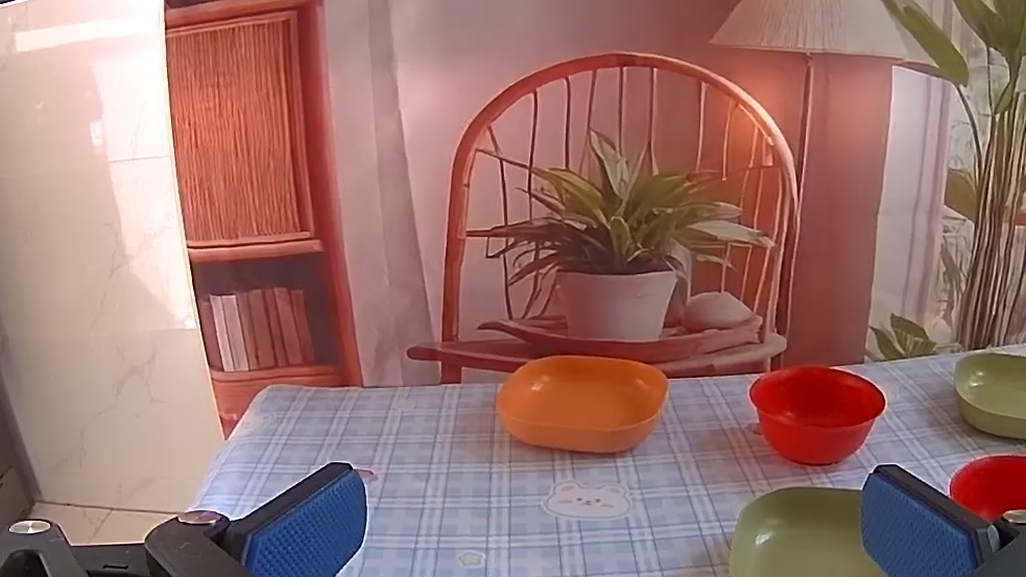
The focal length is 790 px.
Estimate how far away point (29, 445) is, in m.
1.169
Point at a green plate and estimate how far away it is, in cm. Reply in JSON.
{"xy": [1010, 379], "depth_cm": 68.8}
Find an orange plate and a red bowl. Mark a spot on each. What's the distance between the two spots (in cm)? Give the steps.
Orange plate: at (552, 402), depth: about 68.7 cm
Red bowl: at (819, 398), depth: about 64.5 cm
Gap in the image plane: about 22.9 cm
Depth gap = 68.7 - 64.5 = 4.2 cm
Distance = sqrt(gap in the image plane^2 + depth gap^2) = sqrt(22.9^2 + 4.2^2) = 23.3 cm
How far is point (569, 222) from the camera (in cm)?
84.2
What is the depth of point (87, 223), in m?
1.060
